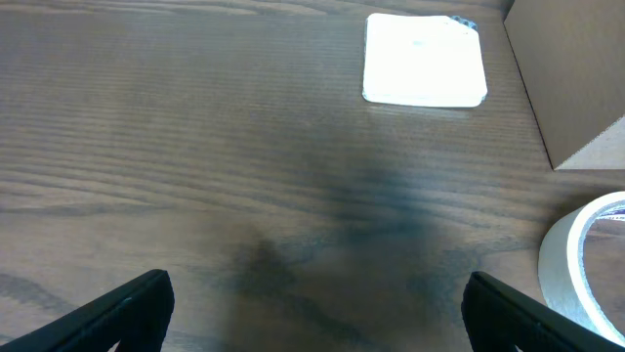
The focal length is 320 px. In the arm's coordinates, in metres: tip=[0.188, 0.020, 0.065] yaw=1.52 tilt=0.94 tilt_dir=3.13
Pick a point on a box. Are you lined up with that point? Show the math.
Box: pixel (564, 32)
Spot straight below the gripper: (321, 311)
Gap right in the image ≈ 0.144 m
Gap up in the image ≈ 0.144 m
Image right, in the arm's axes = (cos(yaw), sin(yaw)) = (cos(1.52), sin(1.52)) = (0.051, 0.999)
Image up, in the arm's axes = (-sin(yaw), cos(yaw)) = (-0.999, 0.051)
Move = gap right × image right + gap up × image up = 0.144 × (0.051, 0.999) + 0.144 × (-0.999, 0.051) = (-0.137, 0.151) m
Goal = tip + move = (0.188, 0.020) + (-0.137, 0.151) = (0.051, 0.171) m
Length of the move = √((-0.137)² + 0.151²) = 0.204 m
Lined up (within 0.02 m)? 0.204 ≥ 0.02, so no
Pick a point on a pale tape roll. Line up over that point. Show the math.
Pale tape roll: pixel (564, 287)
Spot straight below the gripper: (321, 311)
Gap right in the image ≈ 0.113 m
Gap up in the image ≈ 0.008 m
Image right, in the arm's axes = (cos(yaw), sin(yaw)) = (cos(1.52), sin(1.52)) = (0.051, 0.999)
Image up, in the arm's axes = (-sin(yaw), cos(yaw)) = (-0.999, 0.051)
Move = gap right × image right + gap up × image up = 0.113 × (0.051, 0.999) + 0.008 × (-0.999, 0.051) = (-0.002, 0.113) m
Goal = tip + move = (0.188, 0.020) + (-0.002, 0.113) = (0.186, 0.133) m
Length of the move = √((-0.002)² + 0.113²) = 0.113 m
Lined up before the move (within 0.02 m)? 0.113 ≥ 0.02, so no
